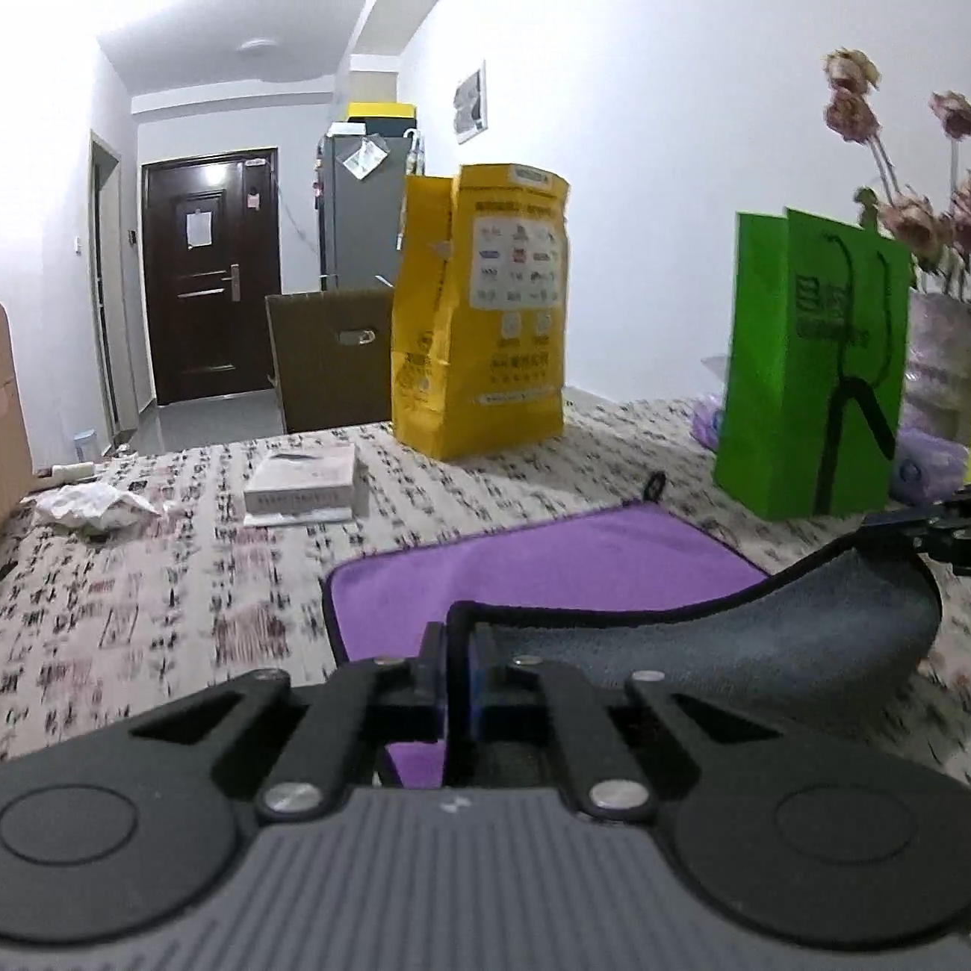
The yellow bag at (480, 287) is roughly 18.8 cm across.
The camera is separated from the green bag at (807, 436) by 41.4 cm.
